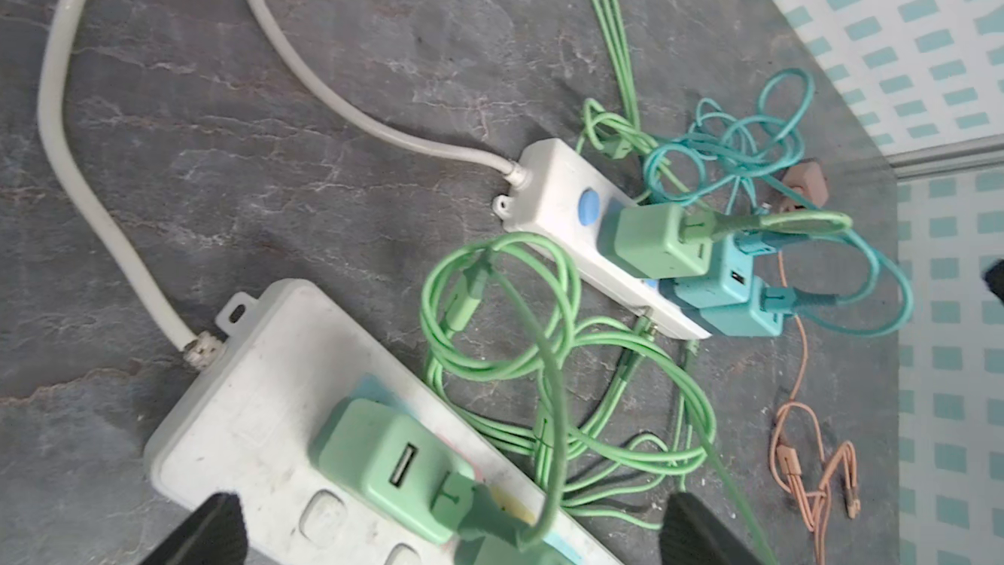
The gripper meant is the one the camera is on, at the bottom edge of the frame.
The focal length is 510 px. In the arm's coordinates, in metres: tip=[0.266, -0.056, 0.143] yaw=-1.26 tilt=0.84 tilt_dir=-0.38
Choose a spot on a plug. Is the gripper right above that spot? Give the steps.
Plug: pixel (372, 450)
Spot straight below the gripper: (271, 428)
Offset right in the image ≈ 0.016 m
Offset up in the image ≈ -0.001 m
Image right, in the arm's axes = (cos(yaw), sin(yaw)) = (cos(-1.26), sin(-1.26)) = (0.306, -0.952)
Image up, in the arm's axes = (-sin(yaw), cos(yaw)) = (0.952, 0.306)
Move = offset right × image right + offset up × image up = 0.016 × (0.306, -0.952) + (-0.001) × (0.952, 0.306) = (0.004, -0.016) m
Goal = tip + move = (0.266, -0.056) + (0.004, -0.016) = (0.270, -0.072) m
Length of the move = √(0.004² + (-0.016)²) = 0.016 m
Lined up (within 0.02 m)? 0.016 < 0.02, so yes
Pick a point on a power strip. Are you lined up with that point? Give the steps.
Power strip: pixel (301, 359)
Spot straight below the gripper: (271, 428)
Offset right in the image ≈ 0.009 m
Offset up in the image ≈ 0.021 m
Image right, in the arm's axes = (cos(yaw), sin(yaw)) = (cos(-1.26), sin(-1.26)) = (0.306, -0.952)
Image up, in the arm's axes = (-sin(yaw), cos(yaw)) = (0.952, 0.306)
Move = offset right × image right + offset up × image up = 0.009 × (0.306, -0.952) + 0.021 × (0.952, 0.306) = (0.023, -0.002) m
Goal = tip + move = (0.266, -0.056) + (0.023, -0.002) = (0.289, -0.058) m
Length of the move = √(0.023² + (-0.002)²) = 0.023 m
Lined up (within 0.02 m)? 0.023 ≥ 0.02, so no
